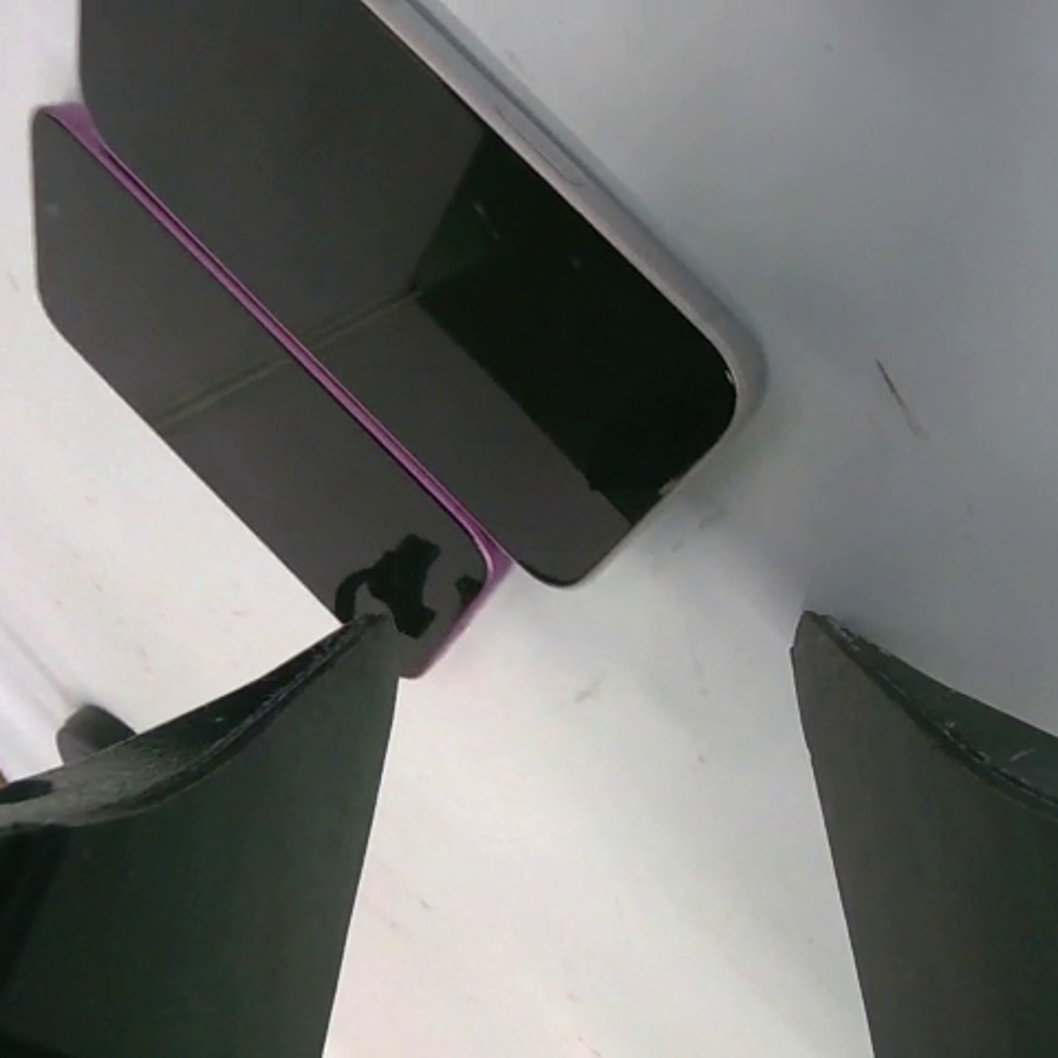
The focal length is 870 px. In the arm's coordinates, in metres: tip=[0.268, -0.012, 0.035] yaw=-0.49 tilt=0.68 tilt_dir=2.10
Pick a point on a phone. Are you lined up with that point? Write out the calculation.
Phone: pixel (355, 164)
Where the gripper would land if lowered straight down: (660, 575)
Gap right in the image ≈ -0.056 m
Gap up in the image ≈ 0.070 m
Image right, in the arm's axes = (cos(yaw), sin(yaw)) = (cos(-0.49), sin(-0.49)) = (0.882, -0.471)
Image up, in the arm's axes = (-sin(yaw), cos(yaw)) = (0.471, 0.882)
Move = gap right · image right + gap up · image up = -0.056 · (0.882, -0.471) + 0.070 · (0.471, 0.882) = (-0.016, 0.088) m
New position = tip + move = (0.268, -0.012) + (-0.016, 0.088) = (0.252, 0.076) m
Length of the move = √((-0.016)² + 0.088²) = 0.089 m
Lined up (within 0.02 m)? 0.089 ≥ 0.02, so no
